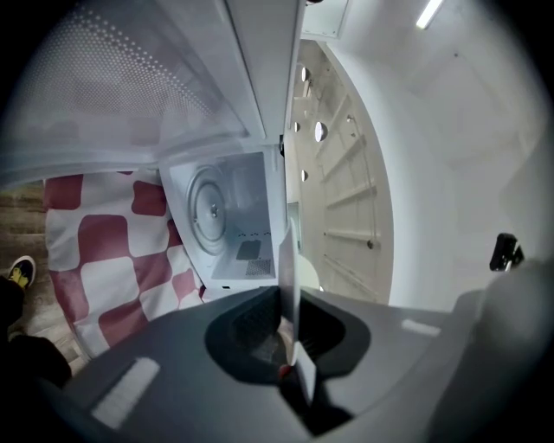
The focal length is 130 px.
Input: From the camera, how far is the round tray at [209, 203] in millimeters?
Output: 349
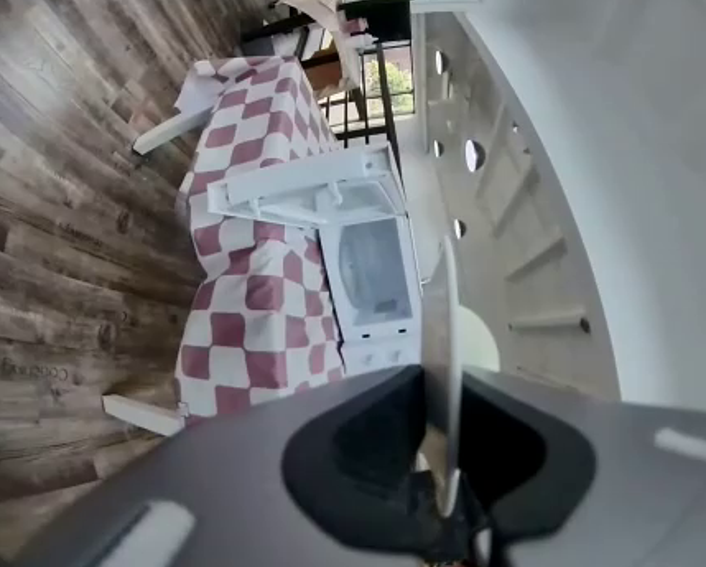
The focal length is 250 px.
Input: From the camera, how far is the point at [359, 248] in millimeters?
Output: 714
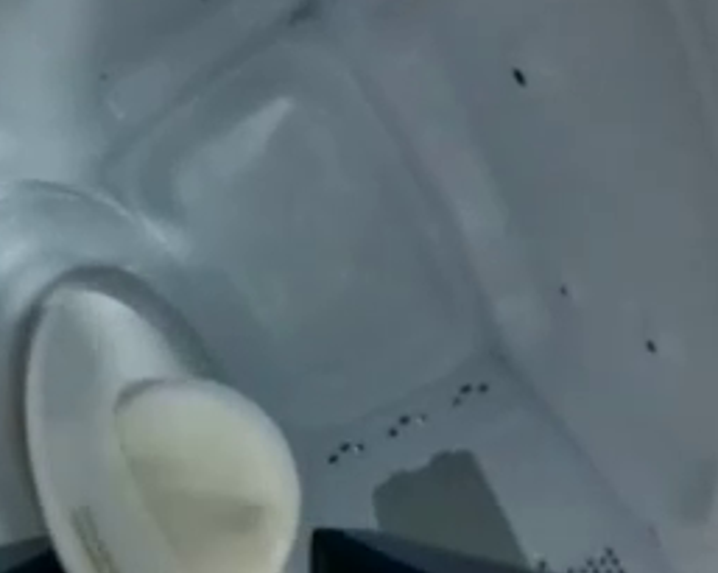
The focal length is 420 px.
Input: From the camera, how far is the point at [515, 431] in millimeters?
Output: 290
